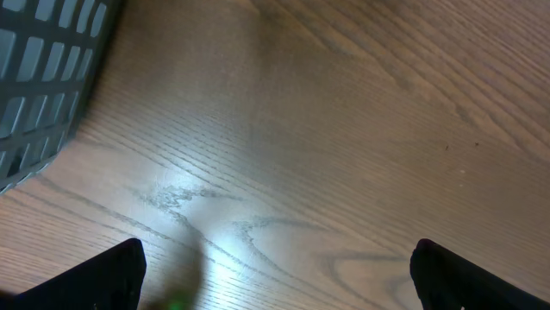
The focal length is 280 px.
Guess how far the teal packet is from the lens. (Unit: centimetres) I don't see the teal packet anywhere in the frame.
depth of the basket
(Unit: centimetres) Somewhere near 16.7cm.
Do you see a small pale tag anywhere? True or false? false
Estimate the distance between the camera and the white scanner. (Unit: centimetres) I don't see any white scanner in this image.
